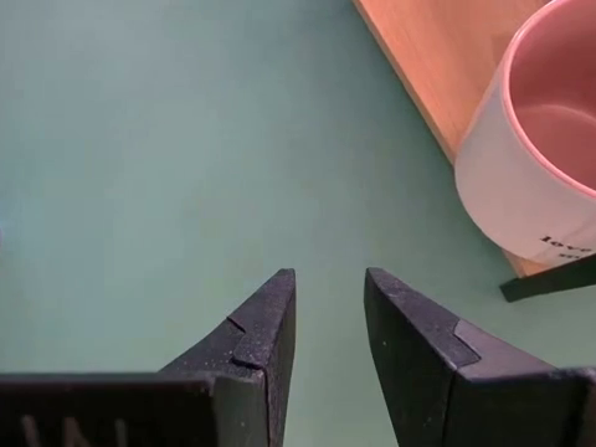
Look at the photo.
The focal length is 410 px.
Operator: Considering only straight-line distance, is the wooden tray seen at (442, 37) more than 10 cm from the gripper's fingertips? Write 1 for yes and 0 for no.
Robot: 1
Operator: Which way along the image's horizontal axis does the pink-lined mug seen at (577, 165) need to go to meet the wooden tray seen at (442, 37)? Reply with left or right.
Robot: Left.
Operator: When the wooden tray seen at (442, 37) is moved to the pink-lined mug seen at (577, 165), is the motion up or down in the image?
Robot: Down.
